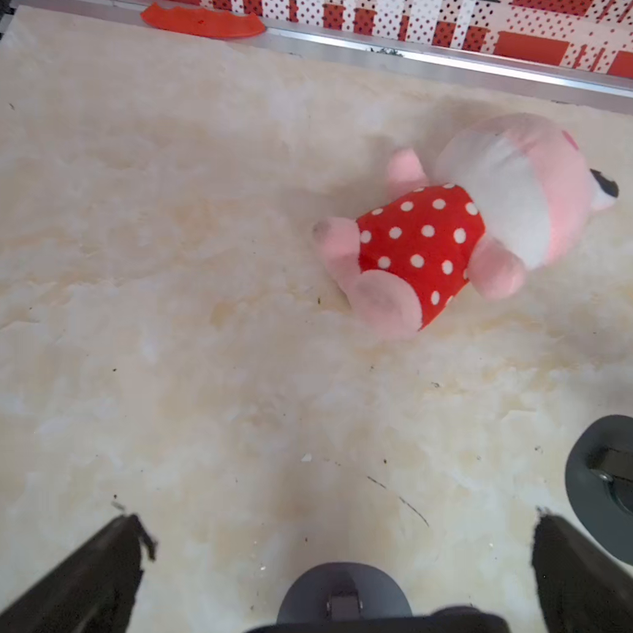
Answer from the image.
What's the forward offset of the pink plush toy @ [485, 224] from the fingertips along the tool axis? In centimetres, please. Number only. 18.8
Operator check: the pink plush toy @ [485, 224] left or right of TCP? right
